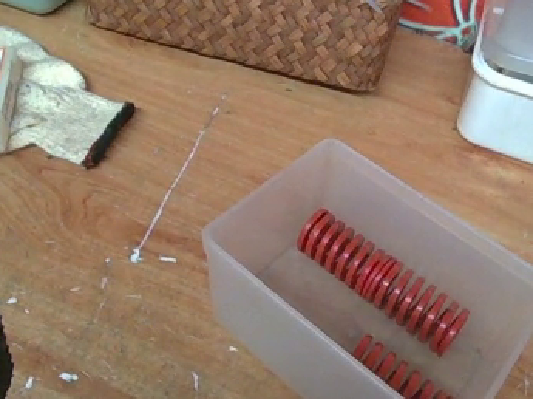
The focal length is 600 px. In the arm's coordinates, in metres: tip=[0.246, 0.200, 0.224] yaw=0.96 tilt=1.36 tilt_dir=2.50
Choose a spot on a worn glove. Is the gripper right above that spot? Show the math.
Worn glove: pixel (25, 107)
Going straight down, the gripper lands: below the image
Offset right in the image ~ -0.163 m
Offset up in the image ~ 0.279 m
Image right, in the arm's axes = (cos(yaw), sin(yaw)) = (cos(0.96), sin(0.96)) = (0.574, 0.819)
Image up, in the arm's axes = (-sin(yaw), cos(yaw)) = (-0.819, 0.574)
Move = offset right * image right + offset up * image up = -0.163 * (0.574, 0.819) + 0.279 * (-0.819, 0.574) = (-0.322, 0.027) m
Goal = tip + move = (0.246, 0.200) + (-0.322, 0.027) = (-0.076, 0.227) m
Distance to move = sqrt((-0.322)**2 + 0.027**2) = 0.323 m
Lined up (within 0.02 m)? 0.323 >= 0.02, so no
